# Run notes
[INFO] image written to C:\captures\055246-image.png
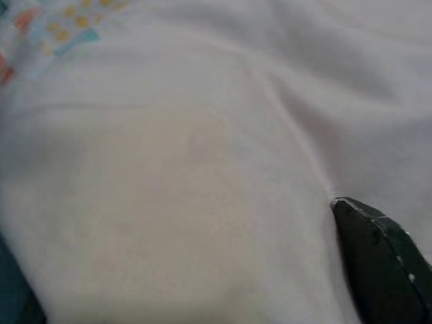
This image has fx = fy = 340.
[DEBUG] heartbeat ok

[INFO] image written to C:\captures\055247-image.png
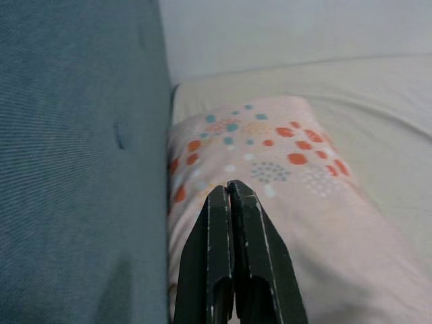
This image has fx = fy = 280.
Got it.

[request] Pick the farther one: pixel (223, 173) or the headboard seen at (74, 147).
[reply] I'd go with pixel (223, 173).
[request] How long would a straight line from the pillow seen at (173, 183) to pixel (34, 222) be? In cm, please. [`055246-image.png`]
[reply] About 2.9 centimetres, straight-line.
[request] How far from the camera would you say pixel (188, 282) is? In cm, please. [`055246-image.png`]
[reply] Close to 5.9 centimetres.
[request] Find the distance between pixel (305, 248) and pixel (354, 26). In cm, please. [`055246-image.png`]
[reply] Approximately 8.8 centimetres.
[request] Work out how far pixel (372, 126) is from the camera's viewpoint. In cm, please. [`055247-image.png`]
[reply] 69.3 centimetres or so.
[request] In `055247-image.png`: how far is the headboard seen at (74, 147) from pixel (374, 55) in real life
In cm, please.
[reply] Roughly 109.6 centimetres in a straight line.
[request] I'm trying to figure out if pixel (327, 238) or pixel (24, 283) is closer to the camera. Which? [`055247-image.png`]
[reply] pixel (24, 283)
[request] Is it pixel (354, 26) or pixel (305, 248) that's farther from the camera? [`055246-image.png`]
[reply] Pixel (354, 26), it's more distant.
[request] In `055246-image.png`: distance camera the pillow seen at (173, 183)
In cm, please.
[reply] Its depth is about 7.0 centimetres.
